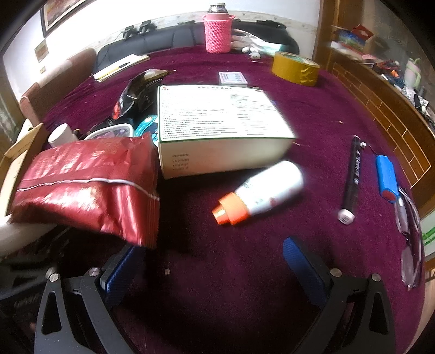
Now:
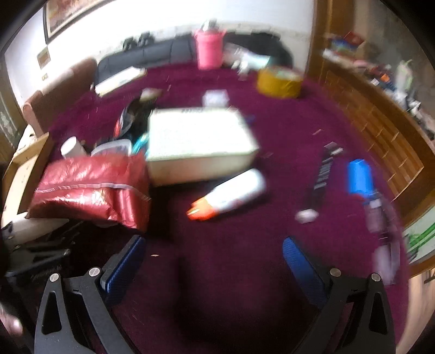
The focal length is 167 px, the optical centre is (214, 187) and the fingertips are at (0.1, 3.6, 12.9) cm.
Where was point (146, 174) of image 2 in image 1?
[153, 163]
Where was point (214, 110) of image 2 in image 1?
[236, 87]
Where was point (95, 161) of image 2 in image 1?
[85, 148]
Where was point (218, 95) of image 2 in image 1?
[234, 76]
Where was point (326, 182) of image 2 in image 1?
[357, 178]
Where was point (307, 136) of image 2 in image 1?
[330, 126]
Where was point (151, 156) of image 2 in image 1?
[159, 138]
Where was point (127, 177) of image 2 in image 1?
[126, 168]
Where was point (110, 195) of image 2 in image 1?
[103, 195]
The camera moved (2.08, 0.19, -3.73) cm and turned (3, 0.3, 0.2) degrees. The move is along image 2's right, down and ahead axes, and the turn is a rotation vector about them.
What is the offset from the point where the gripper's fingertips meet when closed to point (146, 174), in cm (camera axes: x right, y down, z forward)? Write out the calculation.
In image 1: (153, 163)
Lens distortion: small
Without the rotation = (153, 163) rotated by (-3, -0.3, -0.2) degrees = (152, 172)
Shift in x = 152 − 146 = 6 px, too small to triangulate
Depth ≈ 13.8 cm
Right of the camera ≈ -6.0 cm
Down from the camera ≈ -1.1 cm
Offset = (right, down, depth) − fingertips = (-6.0, -1.1, 13.8) − (0.1, 3.6, 12.9) = (-6.1, -4.7, 0.9) cm
Between the fingers? no
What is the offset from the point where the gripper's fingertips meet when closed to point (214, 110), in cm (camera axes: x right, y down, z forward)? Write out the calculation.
In image 1: (236, 87)
Lens distortion: too large to triangulate
Depth ≈ 17.6 cm
Right of the camera ≈ 0.0 cm
Down from the camera ≈ -8.8 cm
Offset = (right, down, depth) − fingertips = (0.0, -8.8, 17.6) − (0.1, 3.6, 12.9) = (-0.1, -12.4, 4.7) cm
Between the fingers? no
